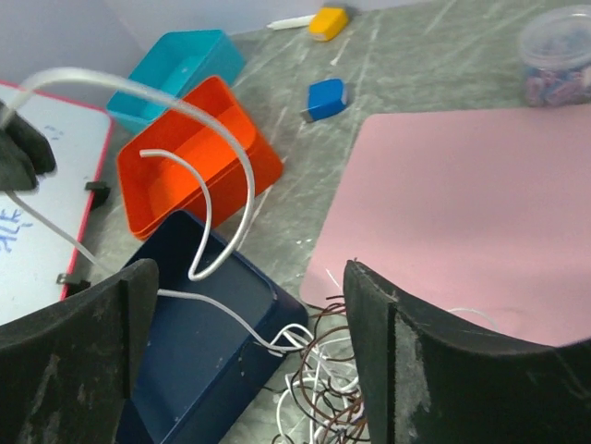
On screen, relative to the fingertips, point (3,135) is higher.
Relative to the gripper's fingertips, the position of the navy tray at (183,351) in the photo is lower.
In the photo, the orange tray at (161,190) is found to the left of the gripper.
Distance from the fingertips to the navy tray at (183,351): 0.288 m.
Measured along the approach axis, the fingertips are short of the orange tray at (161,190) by 0.314 m.
